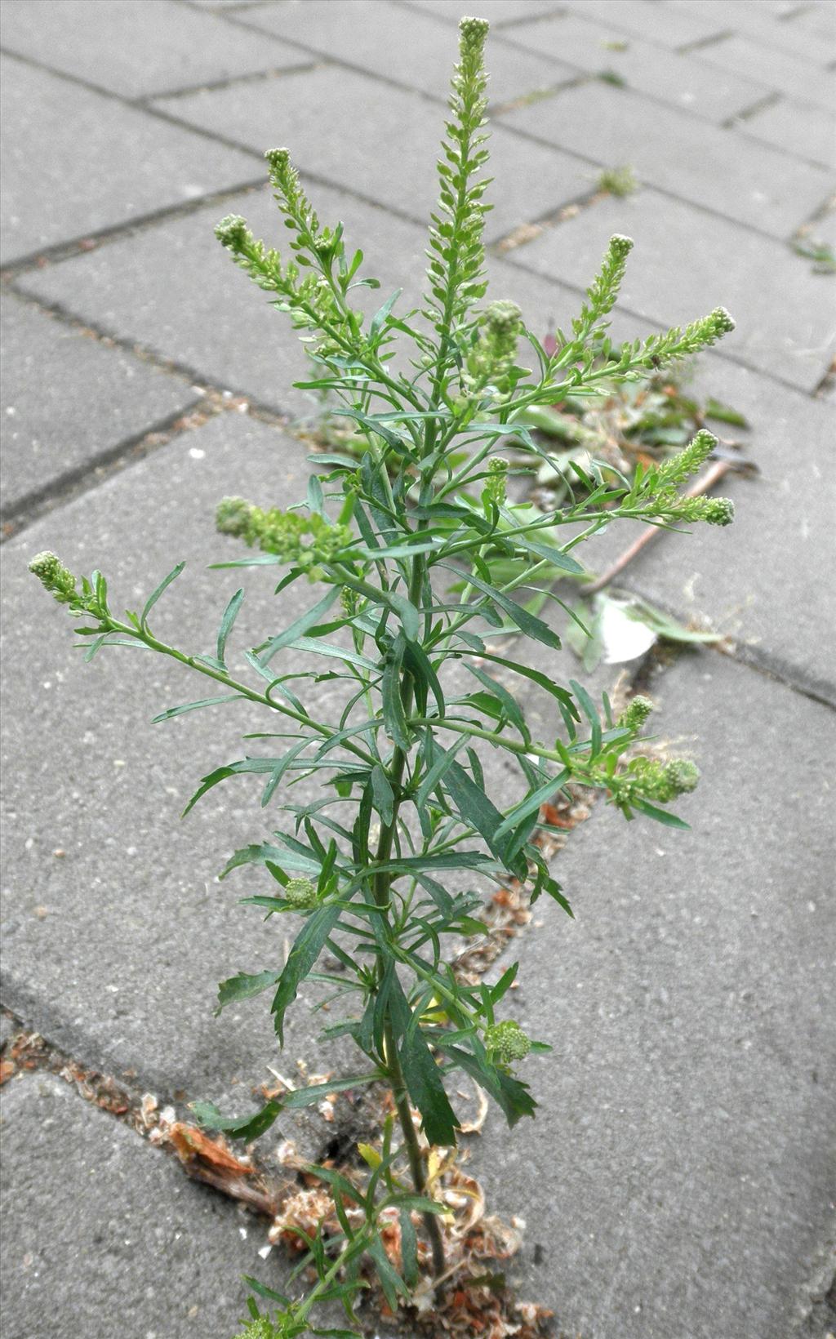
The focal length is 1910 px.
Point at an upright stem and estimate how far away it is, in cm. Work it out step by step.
Location: (389, 1026)
Endpoints: (415, 554), (437, 1272)
Apparent size = sqrt((437 - 415)^2 + (1272 - 554)^2) = 718 px
True size ≈ 20.1 cm
Depth = focal length * true size / apparent size = 1910 * 20.1 / 718 = 53.5 cm
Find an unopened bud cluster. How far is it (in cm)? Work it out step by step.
Location: (284, 533)
Endpoints: (216, 513), (347, 546)
Apparent size = sqrt((347 - 216)^2 + (546 - 513)^2) = 135 px
True size ≈ 3.0 cm
Depth = focal length * true size / apparent size = 1910 * 3.0 / 135 = 42.4 cm
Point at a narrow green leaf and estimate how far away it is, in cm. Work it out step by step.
Location: (302, 962)
Endpoints: (279, 1043), (328, 904)
Apparent size = sqrt((328 - 279)^2 + (1043 - 904)^2) = 147 px
True size ≈ 3.8 cm
Depth = focal length * true size / apparent size = 1910 * 3.8 / 147 = 49.4 cm
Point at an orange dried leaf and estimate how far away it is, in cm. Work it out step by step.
Location: (205, 1150)
Endpoints: (171, 1132), (251, 1175)
Apparent size = sqrt((251 - 171)^2 + (1175 - 1132)^2) = 91 px
True size ≈ 2.7 cm
Depth = focal length * true size / apparent size = 1910 * 2.7 / 91 = 56.7 cm
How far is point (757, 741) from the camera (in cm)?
78.0
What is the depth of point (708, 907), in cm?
69.3
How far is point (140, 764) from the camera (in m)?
0.694
